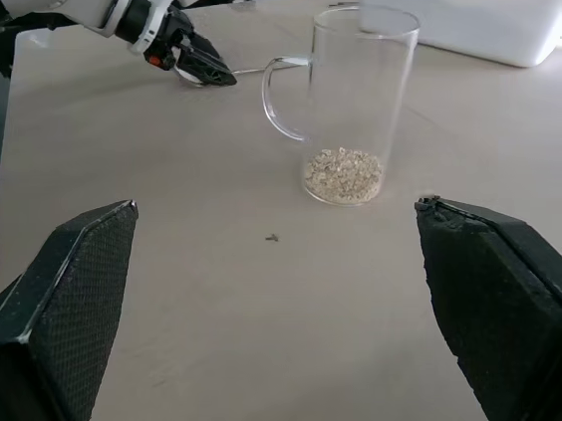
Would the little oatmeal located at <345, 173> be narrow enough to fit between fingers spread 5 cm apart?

Yep

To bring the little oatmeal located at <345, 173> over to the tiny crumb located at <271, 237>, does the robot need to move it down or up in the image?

down

